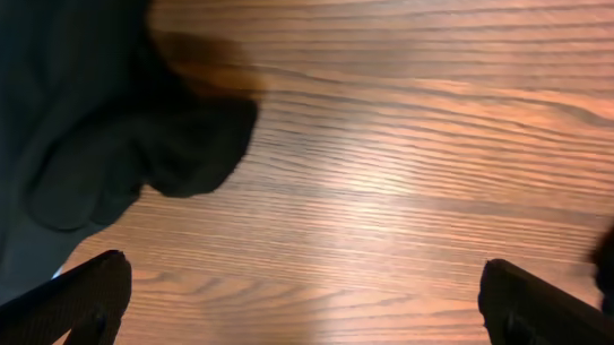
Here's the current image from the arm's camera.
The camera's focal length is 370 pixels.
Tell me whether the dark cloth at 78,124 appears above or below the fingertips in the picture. Above.
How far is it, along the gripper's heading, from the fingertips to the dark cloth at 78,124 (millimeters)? ~91 mm.
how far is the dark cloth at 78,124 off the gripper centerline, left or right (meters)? 0.110 m left.
